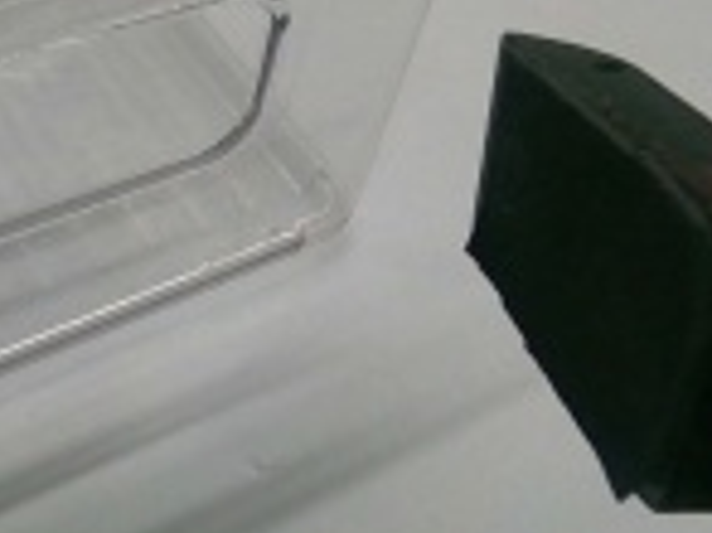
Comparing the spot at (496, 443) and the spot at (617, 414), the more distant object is the spot at (496, 443).
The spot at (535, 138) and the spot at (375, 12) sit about 2.3 inches from each other.
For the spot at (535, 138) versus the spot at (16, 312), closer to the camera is the spot at (535, 138).
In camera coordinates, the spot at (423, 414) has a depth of 7.2 inches.
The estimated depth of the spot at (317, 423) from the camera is 7.0 inches.
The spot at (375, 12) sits 6.1 inches from the camera.
